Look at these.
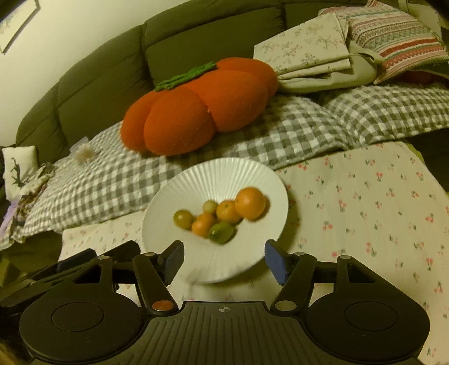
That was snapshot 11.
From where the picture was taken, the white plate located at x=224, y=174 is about 33.5 cm away.
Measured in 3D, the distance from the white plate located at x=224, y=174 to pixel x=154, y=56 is 69.0 cm.
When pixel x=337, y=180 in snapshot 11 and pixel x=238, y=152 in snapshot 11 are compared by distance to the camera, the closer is pixel x=337, y=180 in snapshot 11.
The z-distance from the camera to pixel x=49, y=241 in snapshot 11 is 49.1 cm.
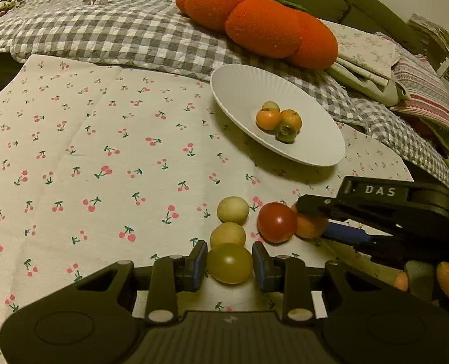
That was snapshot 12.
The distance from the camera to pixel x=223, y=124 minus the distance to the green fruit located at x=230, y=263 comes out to 14.7 cm.
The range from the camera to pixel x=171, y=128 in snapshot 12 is 25.8 cm.
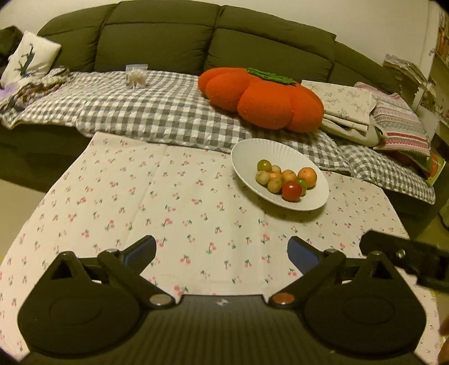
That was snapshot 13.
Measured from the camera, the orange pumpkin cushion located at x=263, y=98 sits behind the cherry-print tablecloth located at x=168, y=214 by 11.0 cm.
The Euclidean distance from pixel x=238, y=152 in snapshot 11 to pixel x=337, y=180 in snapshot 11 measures 17.0 cm.
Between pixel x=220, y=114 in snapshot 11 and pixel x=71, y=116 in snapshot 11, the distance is 91.1 cm.
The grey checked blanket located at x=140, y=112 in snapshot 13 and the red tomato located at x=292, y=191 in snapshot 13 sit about 36.7 cm from each other.
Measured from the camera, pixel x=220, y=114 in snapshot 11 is 31.6 cm away.
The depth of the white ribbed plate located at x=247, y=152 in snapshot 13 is 42.4 cm.
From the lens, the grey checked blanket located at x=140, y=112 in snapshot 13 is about 43.3 cm away.
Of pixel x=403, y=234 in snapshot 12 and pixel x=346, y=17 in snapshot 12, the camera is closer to pixel x=403, y=234 in snapshot 12.
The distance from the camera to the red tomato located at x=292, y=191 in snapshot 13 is 34.1 cm.
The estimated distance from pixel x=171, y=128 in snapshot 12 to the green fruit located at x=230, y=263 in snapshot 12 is 17.2 cm.
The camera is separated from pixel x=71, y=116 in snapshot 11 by 77.2 cm.
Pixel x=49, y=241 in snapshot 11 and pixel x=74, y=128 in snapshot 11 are 59.0 cm apart.
